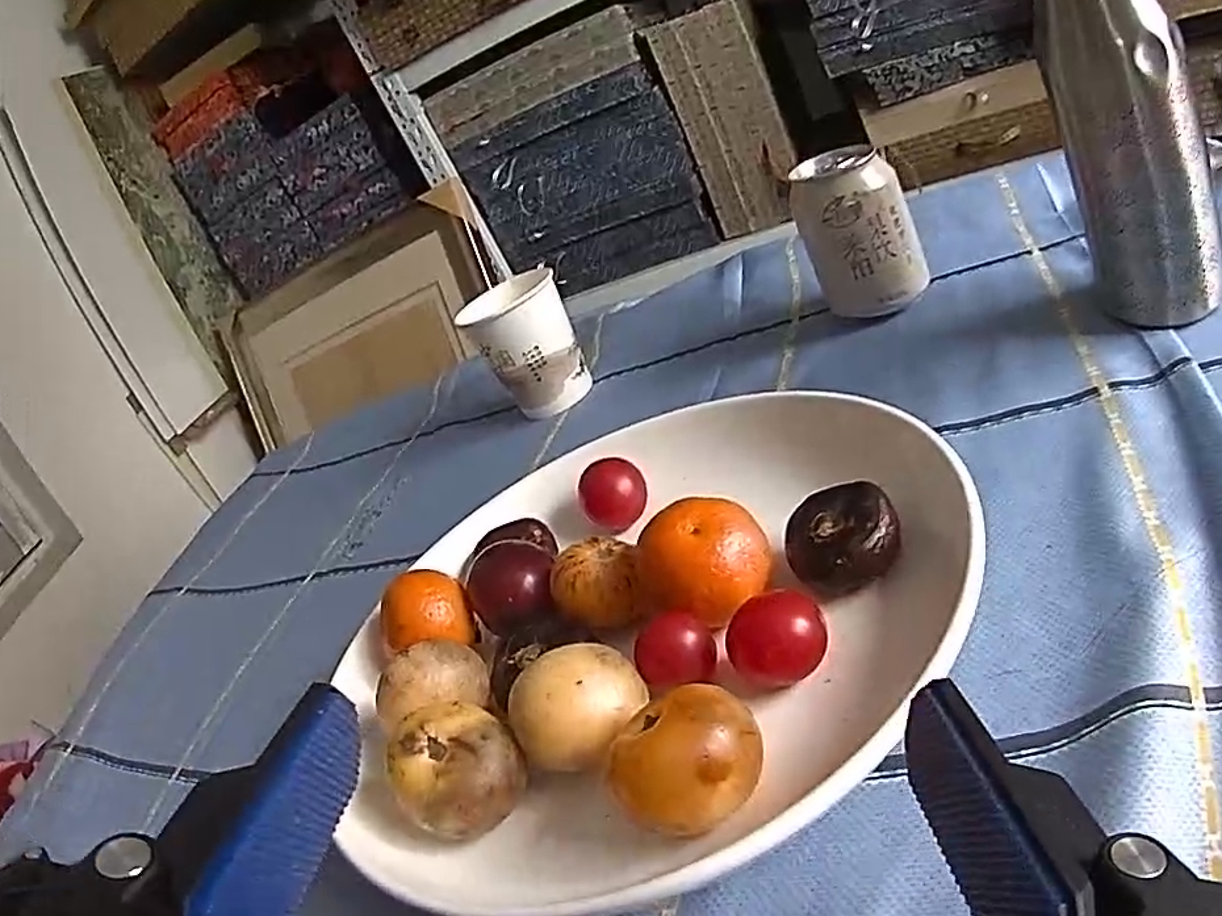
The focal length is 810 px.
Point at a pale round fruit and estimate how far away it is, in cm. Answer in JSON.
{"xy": [577, 706], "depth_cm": 24.0}
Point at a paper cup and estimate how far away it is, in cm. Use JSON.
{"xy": [527, 343], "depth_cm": 51.0}
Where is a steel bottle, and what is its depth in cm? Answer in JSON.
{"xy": [1130, 107], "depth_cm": 27.0}
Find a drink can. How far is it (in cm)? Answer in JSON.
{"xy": [867, 233], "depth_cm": 41.3}
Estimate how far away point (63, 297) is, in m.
1.26
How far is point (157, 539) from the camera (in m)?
1.39
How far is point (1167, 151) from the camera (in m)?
0.27
